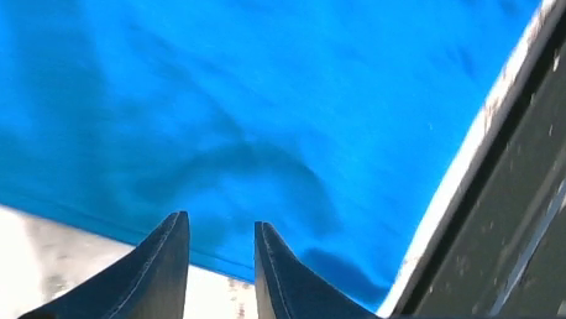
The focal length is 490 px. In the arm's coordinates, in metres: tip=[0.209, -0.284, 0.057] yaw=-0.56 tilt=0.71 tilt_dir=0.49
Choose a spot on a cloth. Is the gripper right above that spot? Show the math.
Cloth: at (99, 51)
Going straight down, the gripper lands at: (181, 195)
Gap right in the image: about -0.026 m
Gap up in the image: about 0.053 m
Image right, in the arm's axes = (cos(yaw), sin(yaw)) = (cos(-0.56), sin(-0.56)) = (0.847, -0.531)
Image up, in the arm's axes = (-sin(yaw), cos(yaw)) = (0.531, 0.847)
Move = gap right * image right + gap up * image up = -0.026 * (0.847, -0.531) + 0.053 * (0.531, 0.847) = (0.006, 0.059) m
New position = tip + move = (0.209, -0.284) + (0.006, 0.059) = (0.215, -0.225) m
Distance to move = sqrt(0.006^2 + 0.059^2) = 0.059 m
Lined up (within 0.02 m)? 0.059 >= 0.02, so no
